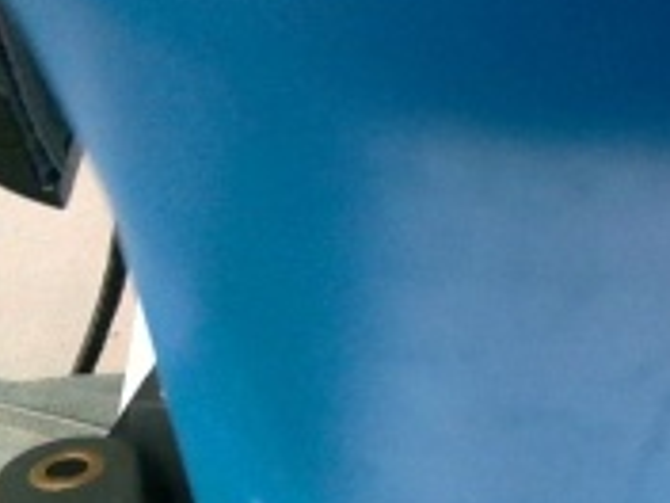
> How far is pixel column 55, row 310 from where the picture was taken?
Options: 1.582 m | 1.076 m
1.076 m
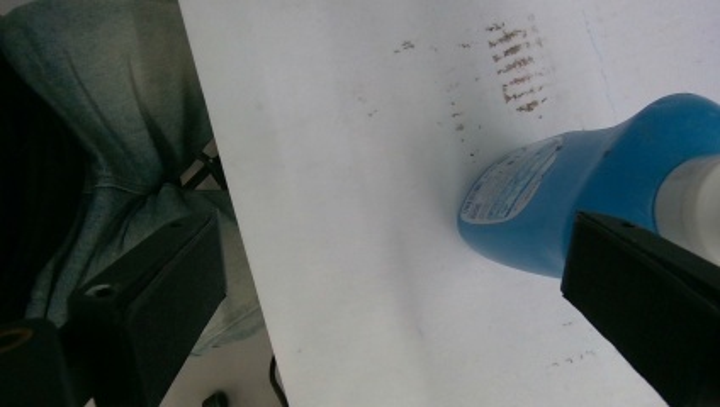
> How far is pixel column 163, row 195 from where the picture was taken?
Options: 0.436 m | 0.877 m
0.436 m
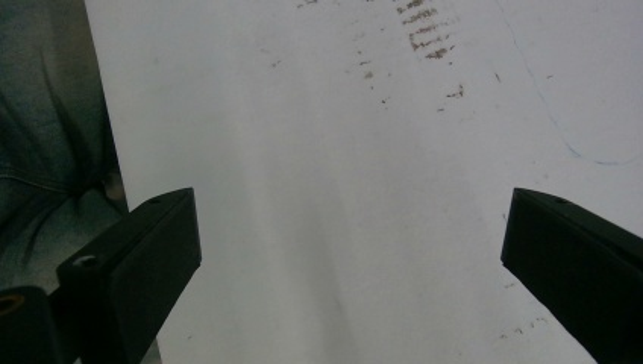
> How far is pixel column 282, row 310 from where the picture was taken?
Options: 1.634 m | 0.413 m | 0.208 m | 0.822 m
0.208 m
